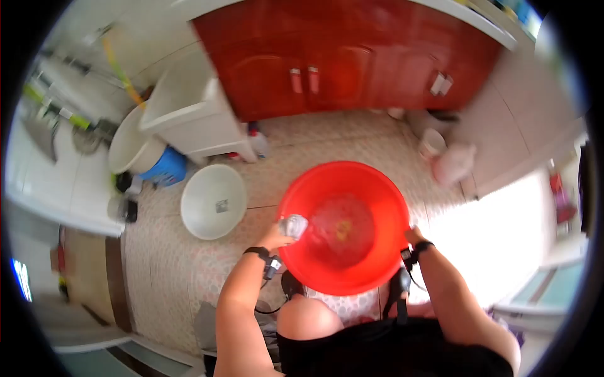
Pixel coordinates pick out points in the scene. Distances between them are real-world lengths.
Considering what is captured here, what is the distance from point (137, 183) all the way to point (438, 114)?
1758 millimetres

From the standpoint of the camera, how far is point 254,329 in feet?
0.887

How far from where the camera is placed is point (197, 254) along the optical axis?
2.665 feet

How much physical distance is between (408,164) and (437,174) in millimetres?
189

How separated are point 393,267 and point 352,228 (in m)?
0.252

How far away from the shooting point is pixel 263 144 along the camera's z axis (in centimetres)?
82.4

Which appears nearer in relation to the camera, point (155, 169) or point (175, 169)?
point (155, 169)

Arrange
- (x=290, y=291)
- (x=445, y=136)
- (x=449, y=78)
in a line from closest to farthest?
(x=449, y=78), (x=290, y=291), (x=445, y=136)

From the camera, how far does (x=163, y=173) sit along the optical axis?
80.3 cm

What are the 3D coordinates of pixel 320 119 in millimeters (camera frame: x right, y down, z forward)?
(112, -377, 993)

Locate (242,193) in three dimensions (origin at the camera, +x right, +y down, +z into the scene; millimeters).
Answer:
(-235, 16, 770)

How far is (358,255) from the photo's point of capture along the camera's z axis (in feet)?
2.459

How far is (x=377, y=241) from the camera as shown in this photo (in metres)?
0.706

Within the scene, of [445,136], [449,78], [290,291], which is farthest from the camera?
[445,136]

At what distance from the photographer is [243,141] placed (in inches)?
30.42

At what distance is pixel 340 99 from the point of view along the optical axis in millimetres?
604

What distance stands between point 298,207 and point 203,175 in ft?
1.531

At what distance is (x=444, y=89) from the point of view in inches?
18.12

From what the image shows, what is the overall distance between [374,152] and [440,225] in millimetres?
507

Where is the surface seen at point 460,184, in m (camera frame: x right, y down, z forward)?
(0.873, -0.026, 0.780)

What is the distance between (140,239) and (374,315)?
133.7 cm

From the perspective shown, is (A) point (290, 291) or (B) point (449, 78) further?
(A) point (290, 291)

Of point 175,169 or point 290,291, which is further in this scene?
point 175,169
